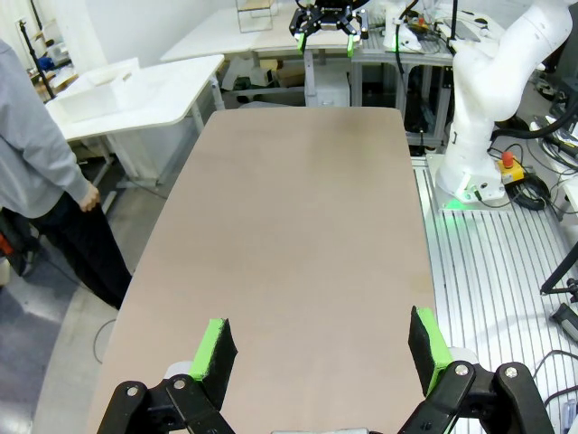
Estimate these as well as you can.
how far is it the spot at (318, 285) to the spot at (274, 84)
In centimeters, please. Leave out the unit.
=> 258
Estimate the distance between the camera and the spot at (21, 352). In centimeters, please. Leave out the unit.
=> 142
How far does the camera sit from the spot at (325, 98)? In centimeters, please. Leave out the unit.
=> 208
camera to the spot at (54, 199) distance pls
In centimeters, please. Leave out the unit.
=> 85
For the spot at (274, 84) and the spot at (537, 175), which is farther from the camera?
=> spot at (274, 84)
is the camera less than 90 centimeters away from the spot at (318, 285)
(yes/no)
=> Yes.
Give me the depth of the spot at (295, 89). In centimeters, please. Leave out the unit.
=> 259
